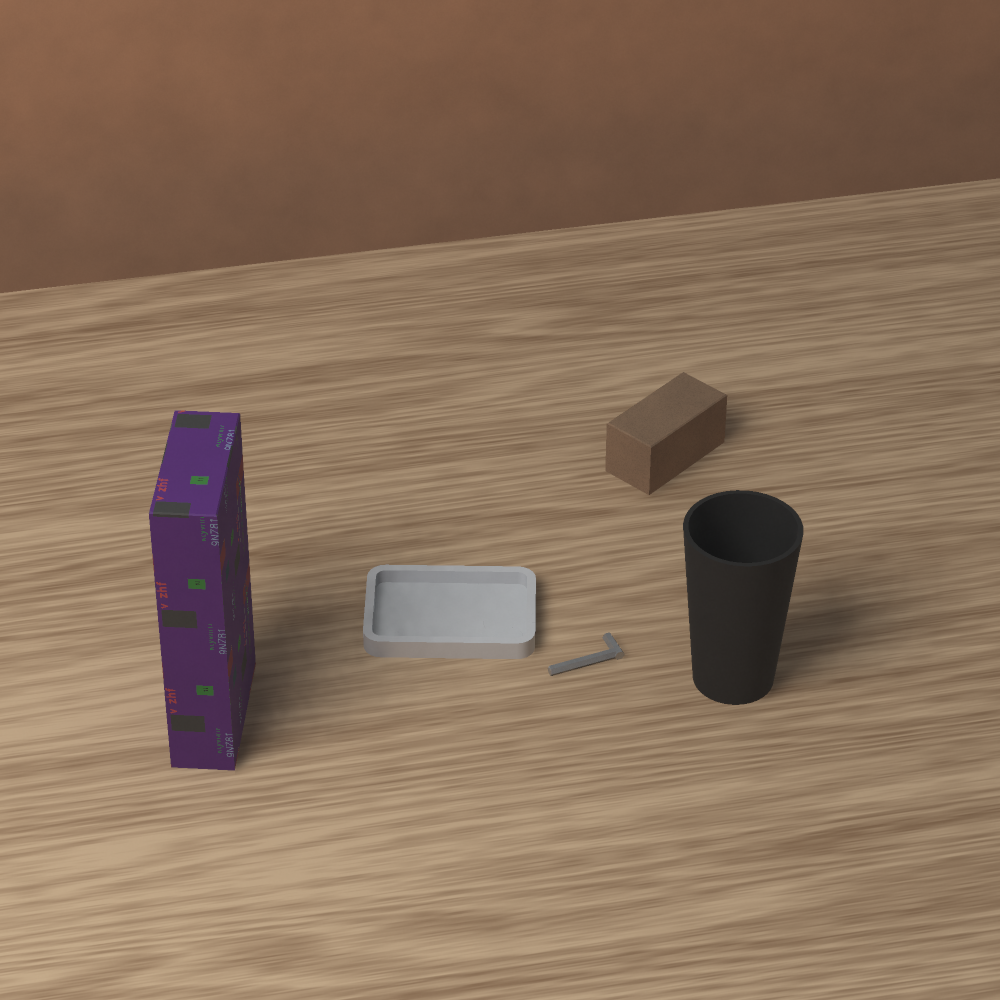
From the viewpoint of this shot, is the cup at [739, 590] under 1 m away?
no
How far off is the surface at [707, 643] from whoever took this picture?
1.77 m
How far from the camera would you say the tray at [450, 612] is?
1.85 m
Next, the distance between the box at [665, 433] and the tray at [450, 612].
0.19 m
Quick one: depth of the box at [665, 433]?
1.93 m
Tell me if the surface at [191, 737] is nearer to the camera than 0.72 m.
no
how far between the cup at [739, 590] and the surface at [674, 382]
0.28 m
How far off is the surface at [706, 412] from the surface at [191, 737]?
0.42 m
